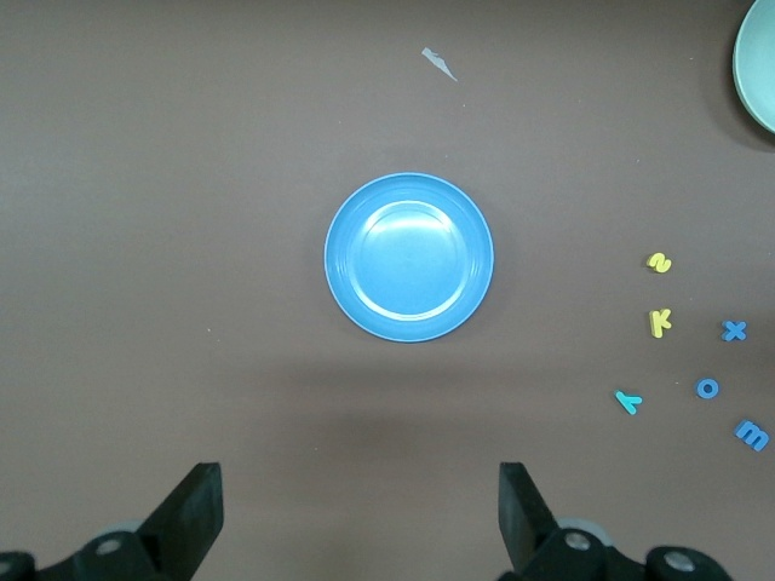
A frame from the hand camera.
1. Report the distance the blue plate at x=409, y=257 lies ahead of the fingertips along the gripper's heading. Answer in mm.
About 406 mm, forward only.
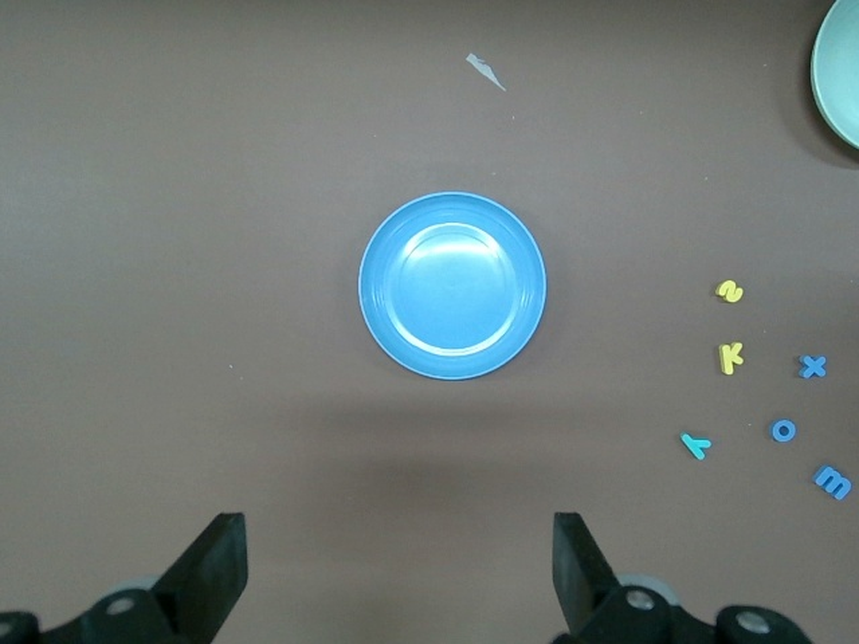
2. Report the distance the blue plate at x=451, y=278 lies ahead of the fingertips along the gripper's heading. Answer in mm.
About 406 mm, forward only.
